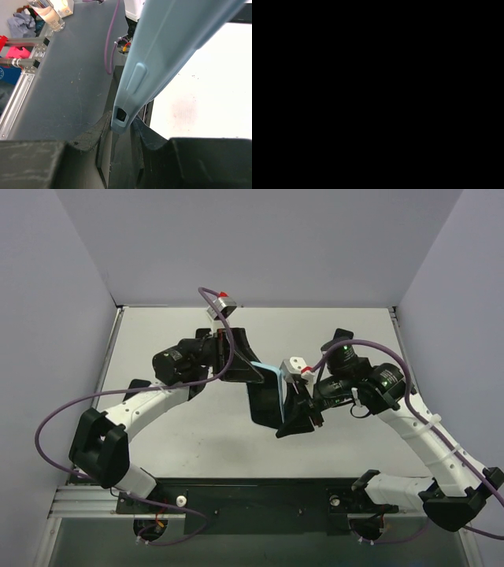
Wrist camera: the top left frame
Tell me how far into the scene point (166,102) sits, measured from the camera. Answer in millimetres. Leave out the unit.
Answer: 463
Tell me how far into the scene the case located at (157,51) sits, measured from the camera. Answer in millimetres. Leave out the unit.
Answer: 55
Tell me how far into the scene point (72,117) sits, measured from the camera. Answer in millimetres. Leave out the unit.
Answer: 543
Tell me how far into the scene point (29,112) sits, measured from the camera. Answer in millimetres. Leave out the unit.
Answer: 615
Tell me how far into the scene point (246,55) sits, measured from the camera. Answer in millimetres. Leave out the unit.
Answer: 442
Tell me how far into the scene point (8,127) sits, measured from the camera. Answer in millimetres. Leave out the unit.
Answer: 621
